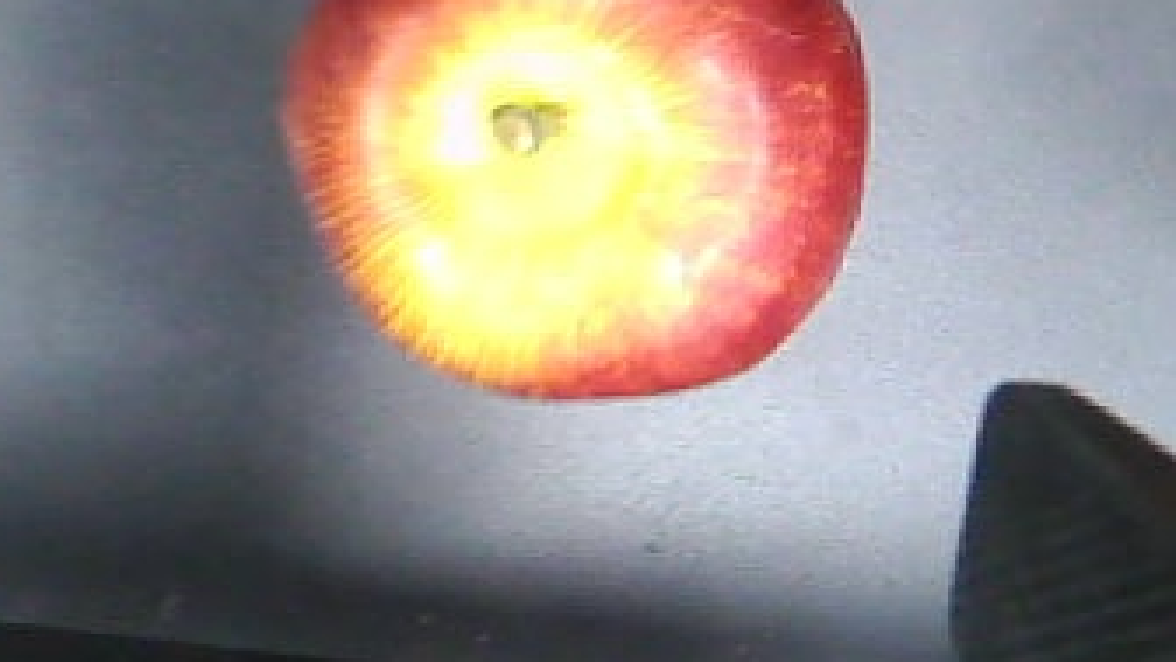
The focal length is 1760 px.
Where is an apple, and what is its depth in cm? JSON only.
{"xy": [575, 99], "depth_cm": 20.1}
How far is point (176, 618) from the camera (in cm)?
29.8
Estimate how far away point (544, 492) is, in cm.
28.9
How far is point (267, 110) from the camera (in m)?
0.285
